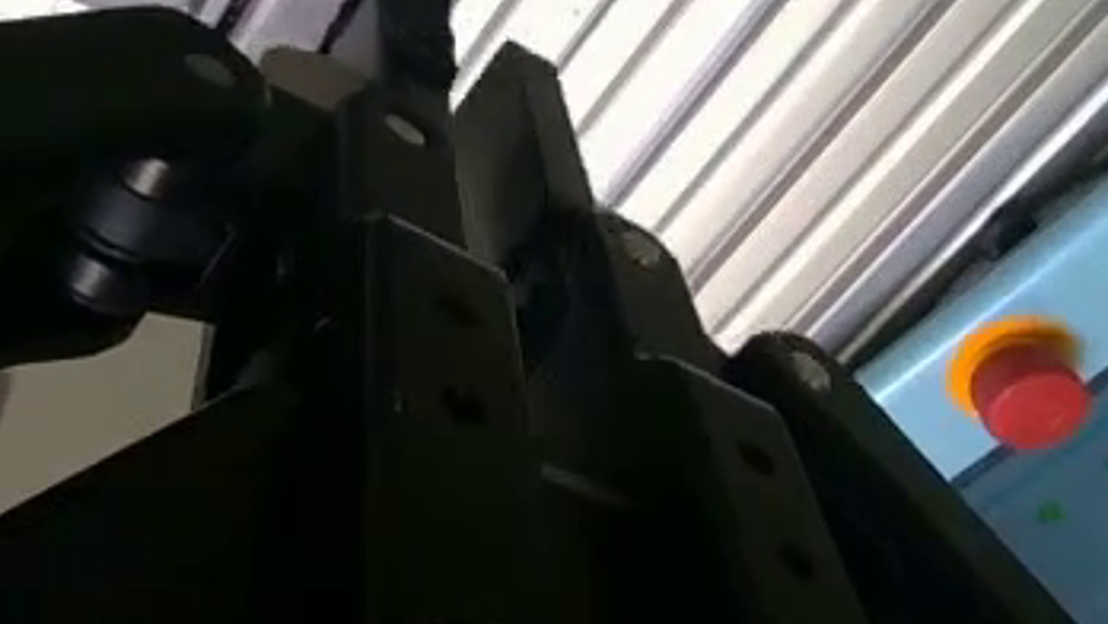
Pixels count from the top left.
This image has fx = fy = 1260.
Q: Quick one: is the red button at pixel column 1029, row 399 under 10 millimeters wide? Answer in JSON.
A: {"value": false}
